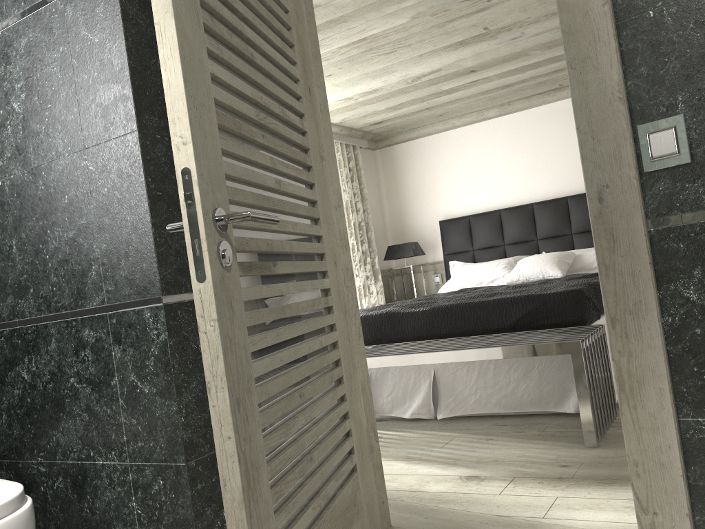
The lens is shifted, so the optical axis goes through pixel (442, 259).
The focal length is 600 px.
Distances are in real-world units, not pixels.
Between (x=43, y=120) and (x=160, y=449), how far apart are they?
50.0 inches

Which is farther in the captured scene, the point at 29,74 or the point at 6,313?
the point at 6,313

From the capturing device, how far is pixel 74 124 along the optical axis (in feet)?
6.96

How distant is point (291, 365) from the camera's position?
1821 millimetres

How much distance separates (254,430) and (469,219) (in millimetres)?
5785

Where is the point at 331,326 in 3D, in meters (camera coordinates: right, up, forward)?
(-0.42, -0.25, 2.24)

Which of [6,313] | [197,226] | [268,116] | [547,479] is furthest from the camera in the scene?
[547,479]

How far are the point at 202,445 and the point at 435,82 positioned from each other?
4.39m

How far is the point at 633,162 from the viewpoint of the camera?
165 centimetres

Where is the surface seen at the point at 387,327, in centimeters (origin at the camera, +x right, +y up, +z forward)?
(-40, -49, 440)

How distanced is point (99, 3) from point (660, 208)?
76.0 inches

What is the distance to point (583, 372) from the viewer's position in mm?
3125

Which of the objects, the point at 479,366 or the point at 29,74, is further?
the point at 479,366

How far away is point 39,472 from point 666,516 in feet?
7.49

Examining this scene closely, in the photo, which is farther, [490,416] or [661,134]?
[490,416]

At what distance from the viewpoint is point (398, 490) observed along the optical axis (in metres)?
2.93

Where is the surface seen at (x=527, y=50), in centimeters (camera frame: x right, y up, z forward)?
(74, 181, 519)

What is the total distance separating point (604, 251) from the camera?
1.71 metres

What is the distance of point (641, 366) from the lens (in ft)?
5.50

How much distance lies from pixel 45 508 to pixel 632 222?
7.91 feet

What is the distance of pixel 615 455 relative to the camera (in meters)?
2.95

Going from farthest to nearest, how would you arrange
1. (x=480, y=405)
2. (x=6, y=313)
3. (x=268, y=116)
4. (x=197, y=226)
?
(x=480, y=405), (x=6, y=313), (x=268, y=116), (x=197, y=226)

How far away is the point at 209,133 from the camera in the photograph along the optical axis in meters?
1.48
